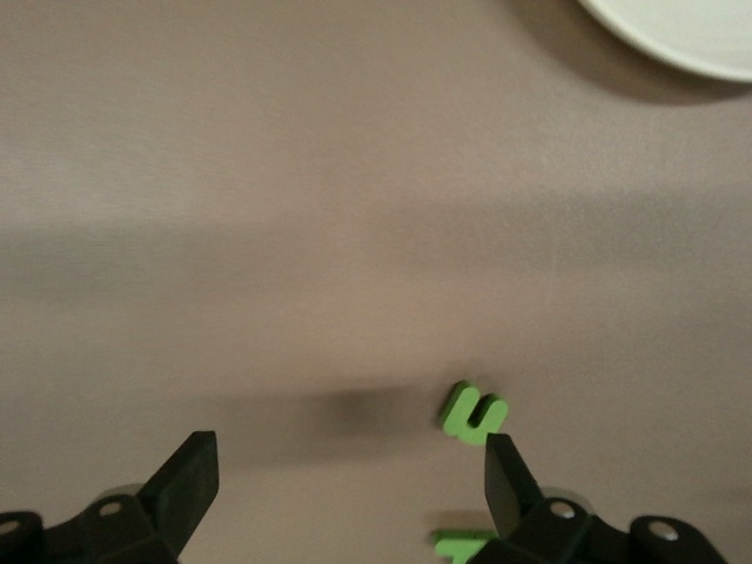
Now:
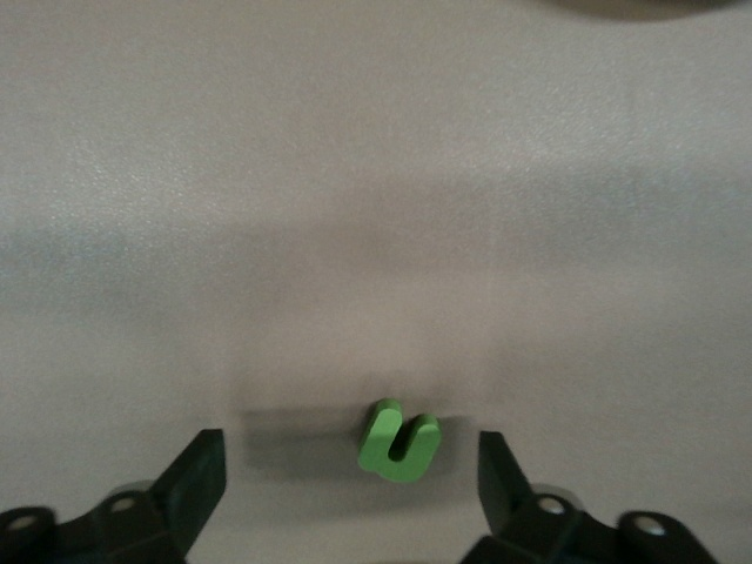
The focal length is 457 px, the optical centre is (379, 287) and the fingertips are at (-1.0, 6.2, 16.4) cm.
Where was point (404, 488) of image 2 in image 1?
[478, 449]
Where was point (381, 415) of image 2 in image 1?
[463, 392]
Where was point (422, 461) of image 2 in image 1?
[492, 428]
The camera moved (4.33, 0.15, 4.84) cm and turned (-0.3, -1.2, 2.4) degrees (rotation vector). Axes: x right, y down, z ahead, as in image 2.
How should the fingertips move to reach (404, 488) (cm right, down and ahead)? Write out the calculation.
Same point in image 1: (478, 449)
Lens distortion: small
With the camera's turn undone = (478, 449) rotated by (0.3, 1.2, -2.4) degrees = (495, 443)
Shift in x = 495 − 404 = 91 px
Pixels from centre = 495 − 379 = 116 px
Depth = (focal length × move right − pixels from centre × move ahead) ÷ shift = (457 × 4.33 − 116 × 4.84) ÷ 91 = (1978.81 − 561.44) ÷ 91 = 1417.37 ÷ 91 = 15.6 cm
Right of the camera = (x − centre x) × depth ÷ focal length = (404 − 379) × 15.6 ÷ 457 = 0.9 cm
Down from the camera = (y − centre y) × depth ÷ focal length = (488 − 287) × 15.6 ÷ 457 = 6.9 cm
Offset = (right, down, depth) − fingertips = (0.9, 6.9, 15.6) − (-1.0, 6.2, 16.4) = (1.9, 0.7, -0.8) cm
Between the fingers? yes
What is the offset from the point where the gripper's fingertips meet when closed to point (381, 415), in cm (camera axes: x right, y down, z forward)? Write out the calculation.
Same point in image 1: (463, 392)
Lens distortion: small
With the camera's turn undone = (463, 392) rotated by (0.3, 1.2, -2.4) degrees = (477, 386)
Shift in x = 477 − 381 = 96 px
Pixels from centre = 477 − 379 = 98 px
Depth = (focal length × move right − pixels from centre × move ahead) ÷ shift = (457 × 4.33 − 98 × 4.84) ÷ 96 = (1978.81 − 474.32) ÷ 96 = 1504.49 ÷ 96 = 15.7 cm
Right of the camera = (x − centre x) × depth ÷ focal length = (381 − 379) × 15.7 ÷ 457 = 0.1 cm
Down from the camera = (y − centre y) × depth ÷ focal length = (415 − 287) × 15.7 ÷ 457 = 4.4 cm
Offset = (right, down, depth) − fingertips = (0.1, 4.4, 15.7) − (-1.0, 6.2, 16.4) = (1.1, -1.8, -0.7) cm
Between the fingers? no
